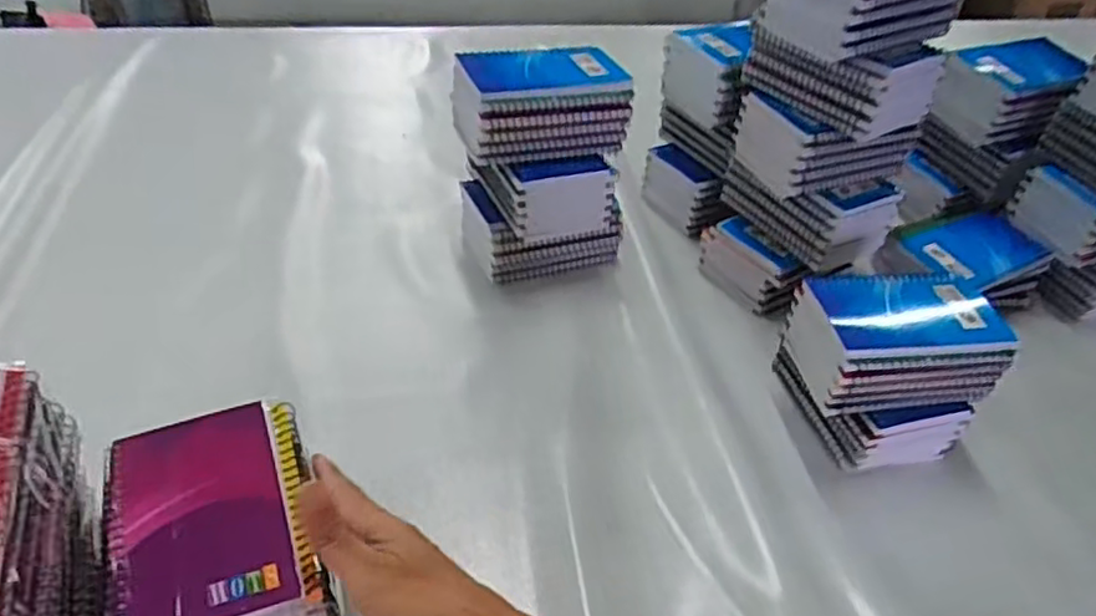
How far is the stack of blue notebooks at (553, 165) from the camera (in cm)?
69.0
